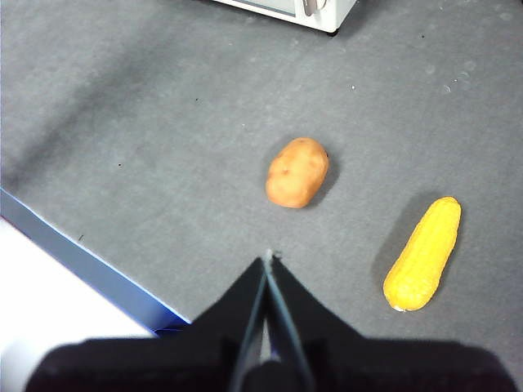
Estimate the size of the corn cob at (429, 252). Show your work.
Actual span: about 13.3 cm
Opposite edges: (395, 309), (459, 203)
Span in pixels = sqrt((459 - 395)^2 + (309 - 203)^2) = 124 px
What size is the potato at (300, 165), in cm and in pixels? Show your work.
Actual span: about 8.7 cm
Opposite edges: (278, 204), (315, 141)
Span in pixels = sqrt((315 - 278)^2 + (204 - 141)^2) = 73 px
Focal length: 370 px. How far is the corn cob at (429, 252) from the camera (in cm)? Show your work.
Distance = focal length * actual span / span in pixels = 370 * 13.3 / 124 = 39.7 cm
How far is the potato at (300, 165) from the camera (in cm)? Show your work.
Distance = focal length * actual span / span in pixels = 370 * 8.7 / 73 = 44.1 cm
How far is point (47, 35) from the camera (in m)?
0.660
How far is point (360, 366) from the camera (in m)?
0.054
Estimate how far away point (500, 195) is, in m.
0.417
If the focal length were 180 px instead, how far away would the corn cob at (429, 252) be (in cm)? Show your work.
Distance = focal length * actual span / span in pixels = 180 * 13.3 / 124 = 19.3 cm
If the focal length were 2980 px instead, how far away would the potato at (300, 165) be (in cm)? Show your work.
Distance = focal length * actual span / span in pixels = 2980 * 8.7 / 73 = 355.2 cm
